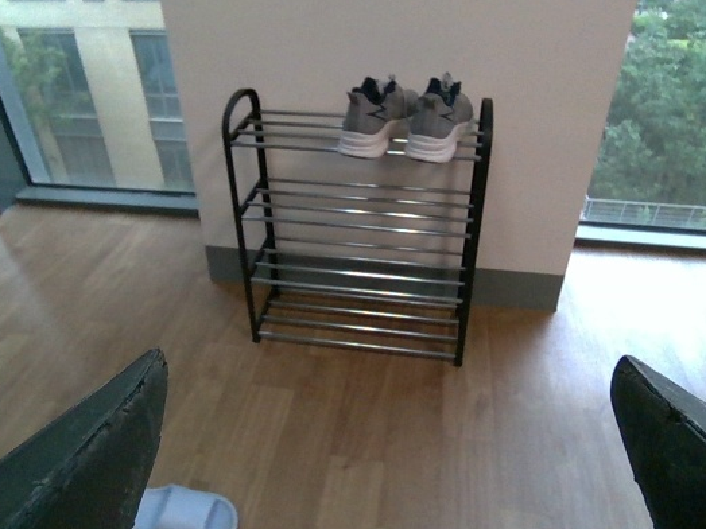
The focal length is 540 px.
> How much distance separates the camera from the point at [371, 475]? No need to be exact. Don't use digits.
ninety-six centimetres
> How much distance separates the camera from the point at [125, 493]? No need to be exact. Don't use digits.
nine centimetres
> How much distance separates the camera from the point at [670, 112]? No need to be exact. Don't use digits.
one hundred thirty-nine centimetres
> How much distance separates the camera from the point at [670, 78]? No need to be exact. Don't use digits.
one hundred thirty-five centimetres
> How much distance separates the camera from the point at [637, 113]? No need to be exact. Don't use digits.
one hundred forty-one centimetres
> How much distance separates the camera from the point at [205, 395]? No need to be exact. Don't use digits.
one hundred ten centimetres
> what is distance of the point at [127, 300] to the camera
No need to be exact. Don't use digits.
one hundred thirty-six centimetres
